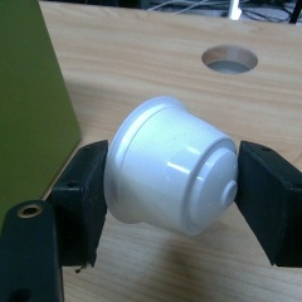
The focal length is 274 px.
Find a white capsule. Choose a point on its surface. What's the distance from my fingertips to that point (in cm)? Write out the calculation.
Where the fingertips would meet: at (166, 172), depth ≈ 11.2 cm
White capsule: at (171, 166), depth ≈ 8.2 cm
Ahead = object depth - fingertip depth = 8.2 - 11.2 = -3.0 cm
Right of the fingertips ≈ -0.1 cm
Down from the fingertips ≈ -0.4 cm
Straight-line distance = sqrt(ahead^2 + right^2 + down^2) = sqrt((-3.0)^2 + (-0.1)^2 + (-0.4)^2) = 3.0 cm
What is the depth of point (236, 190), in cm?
9.6
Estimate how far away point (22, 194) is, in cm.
14.3
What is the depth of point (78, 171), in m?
0.078
